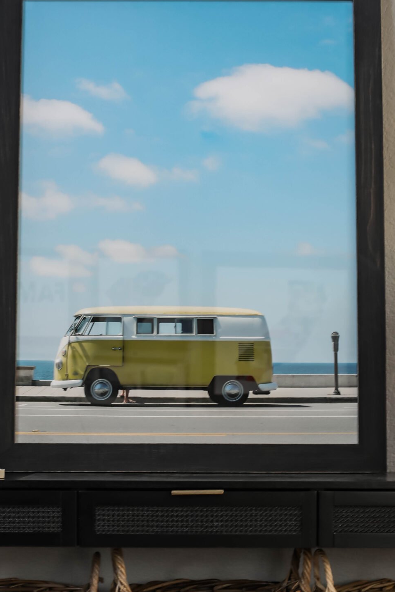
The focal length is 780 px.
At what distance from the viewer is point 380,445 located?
6.58 ft

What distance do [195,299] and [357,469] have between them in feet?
2.02

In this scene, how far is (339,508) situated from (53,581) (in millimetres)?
832

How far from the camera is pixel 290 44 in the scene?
215 cm

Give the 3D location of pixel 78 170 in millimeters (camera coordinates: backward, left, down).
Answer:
(-2122, 318, -332)

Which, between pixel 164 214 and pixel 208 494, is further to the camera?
pixel 164 214

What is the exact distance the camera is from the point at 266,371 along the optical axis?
2.06 meters

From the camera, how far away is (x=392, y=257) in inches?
84.0

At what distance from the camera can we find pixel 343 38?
7.06 ft

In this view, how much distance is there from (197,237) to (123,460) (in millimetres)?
621

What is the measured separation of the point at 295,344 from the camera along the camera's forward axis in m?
2.07

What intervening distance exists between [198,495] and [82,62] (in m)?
1.20

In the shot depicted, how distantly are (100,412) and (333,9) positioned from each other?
1.25 m

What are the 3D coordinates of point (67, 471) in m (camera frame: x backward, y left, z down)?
(-2.02, 0.34, 0.46)

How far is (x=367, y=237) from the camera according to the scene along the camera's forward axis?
207 cm

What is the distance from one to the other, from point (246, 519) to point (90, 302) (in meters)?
0.72

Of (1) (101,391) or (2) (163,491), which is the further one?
(1) (101,391)

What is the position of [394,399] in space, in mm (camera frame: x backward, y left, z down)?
(-2092, -533, 281)

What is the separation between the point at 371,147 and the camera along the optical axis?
82.6 inches

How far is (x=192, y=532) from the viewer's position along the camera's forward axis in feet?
5.67
